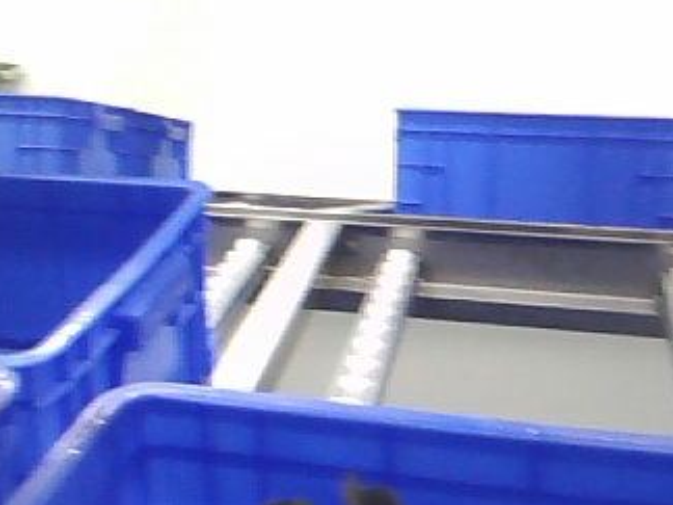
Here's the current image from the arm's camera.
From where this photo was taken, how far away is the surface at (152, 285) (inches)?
About 27 inches.
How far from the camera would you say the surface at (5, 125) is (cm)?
About 158 centimetres.
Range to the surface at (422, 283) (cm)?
About 112 centimetres.
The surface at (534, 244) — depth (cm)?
About 109 centimetres.
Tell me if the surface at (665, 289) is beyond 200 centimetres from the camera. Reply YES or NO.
NO.
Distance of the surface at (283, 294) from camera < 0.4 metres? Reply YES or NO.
NO.
